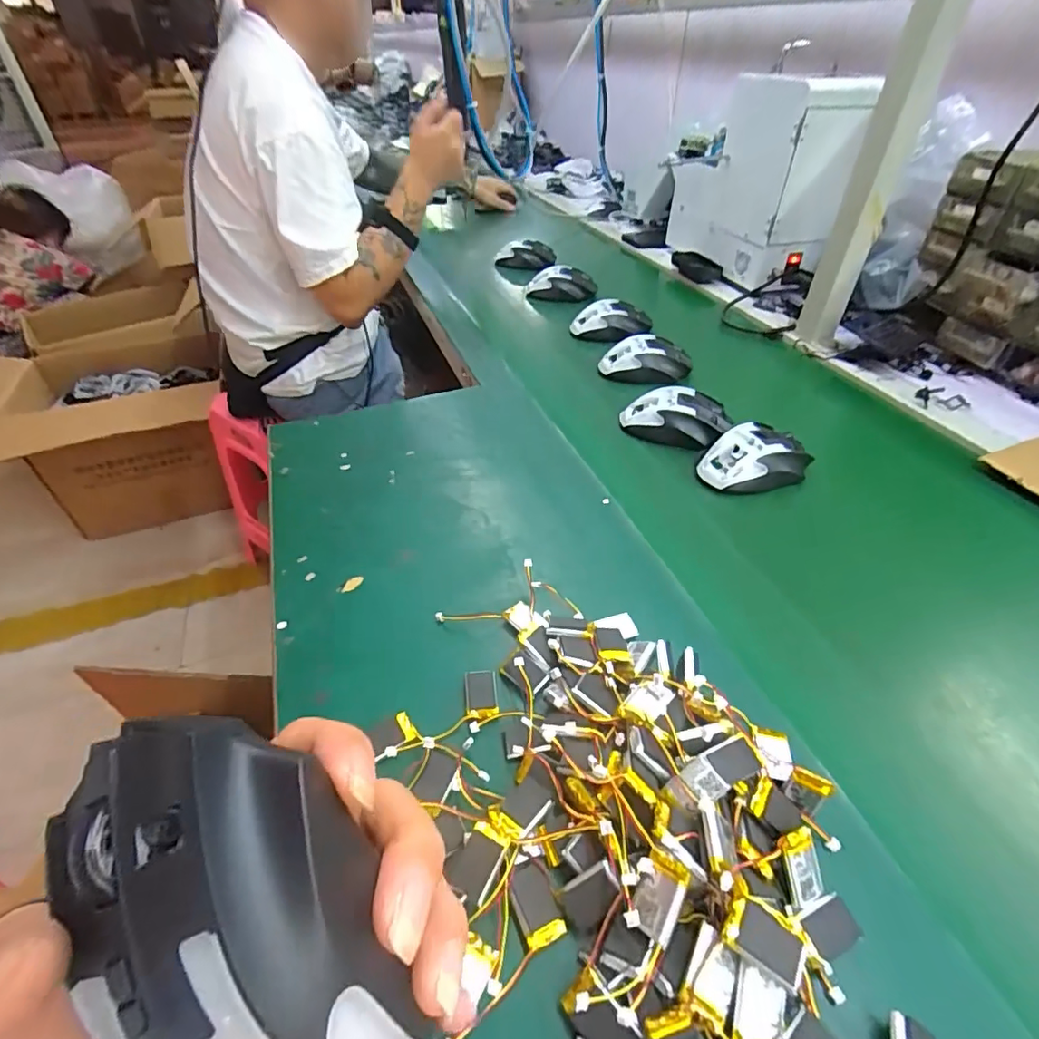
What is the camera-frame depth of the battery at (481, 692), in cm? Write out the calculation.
Edge pixels: (480, 671), (480, 719)
Real size across the line of sight ~ 3.1 cm
Size in pixels = 719 - 671 = 48 px
Focal length ~ 540 px
Distance from the camera = focal length * real size / size in pixels = 540 * 3.1 / 48 = 34.9 cm
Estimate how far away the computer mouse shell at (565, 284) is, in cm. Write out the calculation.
Edge pixels: (526, 285), (597, 290)
Real size across the line of sight ~ 12.2 cm
Size in pixels = sqrt((597 - 526)**2 + (290 - 285)**2) = 71 px
Distance from the camera = focal length * real size / size in pixels = 540 * 12.2 / 71 = 92.8 cm
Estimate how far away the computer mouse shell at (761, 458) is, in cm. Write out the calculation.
Edge pixels: (697, 462), (812, 462)
Real size across the line of sight ~ 11.3 cm
Size in pixels = 812 - 697 = 115 px
Distance from the camera = focal length * real size / size in pixels = 540 * 11.3 / 115 = 53.1 cm
